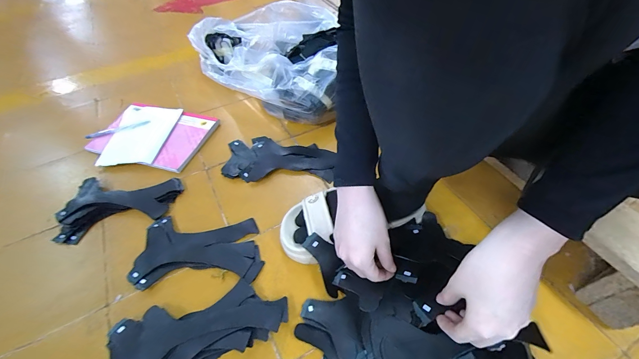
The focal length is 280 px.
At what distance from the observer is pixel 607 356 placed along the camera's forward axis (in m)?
0.367

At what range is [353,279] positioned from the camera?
0.394 metres

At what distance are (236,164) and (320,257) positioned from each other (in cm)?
27.4

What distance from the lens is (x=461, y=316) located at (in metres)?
0.326

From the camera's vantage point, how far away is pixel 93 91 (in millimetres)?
772

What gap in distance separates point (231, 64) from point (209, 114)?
13.8cm

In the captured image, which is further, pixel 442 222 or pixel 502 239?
pixel 442 222

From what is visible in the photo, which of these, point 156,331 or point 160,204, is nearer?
point 156,331

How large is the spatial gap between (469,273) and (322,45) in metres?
0.582

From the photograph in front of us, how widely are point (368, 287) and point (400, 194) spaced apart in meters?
0.132

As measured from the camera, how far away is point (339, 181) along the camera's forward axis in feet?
1.202

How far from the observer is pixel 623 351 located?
1.205 feet

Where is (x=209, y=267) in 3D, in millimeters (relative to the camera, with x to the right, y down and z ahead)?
(-178, 142, 454)

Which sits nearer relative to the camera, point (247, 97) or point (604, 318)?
point (604, 318)

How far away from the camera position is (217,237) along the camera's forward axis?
0.484 meters

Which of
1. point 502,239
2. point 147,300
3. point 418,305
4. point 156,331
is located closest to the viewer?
point 502,239

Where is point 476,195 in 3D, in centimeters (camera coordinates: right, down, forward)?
(28.9, 2.9, 51.6)

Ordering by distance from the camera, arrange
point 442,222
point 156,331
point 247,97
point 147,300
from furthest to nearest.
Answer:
point 247,97 > point 442,222 > point 147,300 > point 156,331

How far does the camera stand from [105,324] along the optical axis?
0.406 metres

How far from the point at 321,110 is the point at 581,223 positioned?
47.0cm

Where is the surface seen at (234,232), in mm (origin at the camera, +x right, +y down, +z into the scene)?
(-149, 94, 491)

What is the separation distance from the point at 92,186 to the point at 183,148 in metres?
0.181

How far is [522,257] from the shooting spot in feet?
0.794
